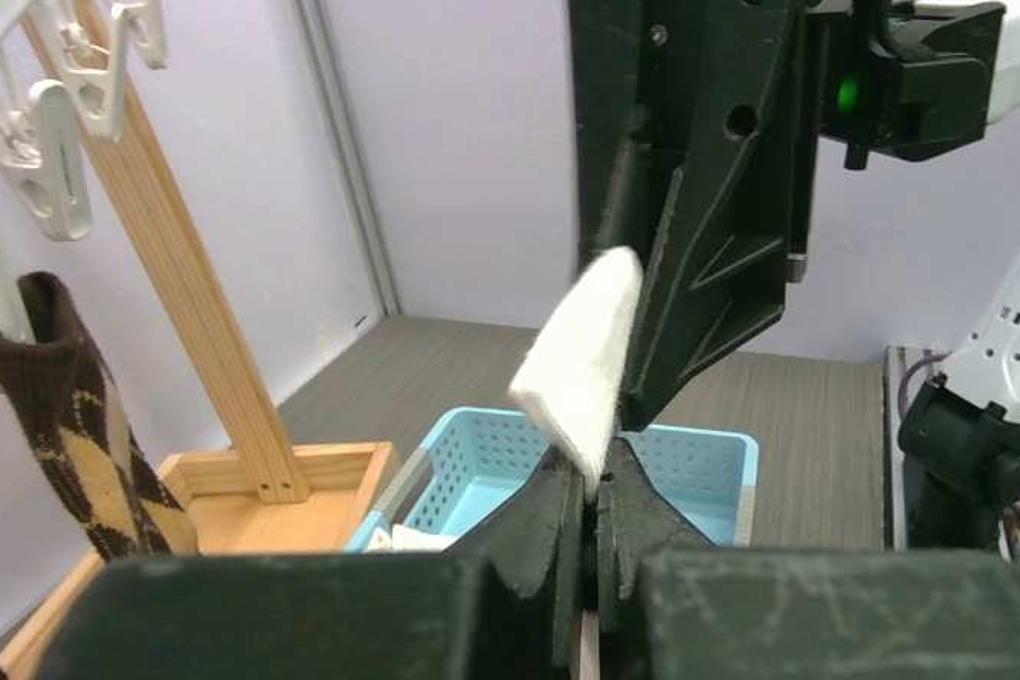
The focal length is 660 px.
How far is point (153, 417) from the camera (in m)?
0.697
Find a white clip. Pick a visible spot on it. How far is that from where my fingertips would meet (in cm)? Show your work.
Where the fingertips would meet: at (588, 447), depth: about 14.9 cm
White clip: at (26, 133), depth: about 21.1 cm
Ahead = object depth - fingertip depth = 21.1 - 14.9 = 6.2 cm
Right of the fingertips: about -18.3 cm
Down from the fingertips: about -9.3 cm
Total distance = sqrt(ahead^2 + right^2 + down^2) = sqrt(6.2^2 + (-18.3)^2 + (-9.3)^2) = 21.4 cm
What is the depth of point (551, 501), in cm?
10.0
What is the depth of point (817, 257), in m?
0.789
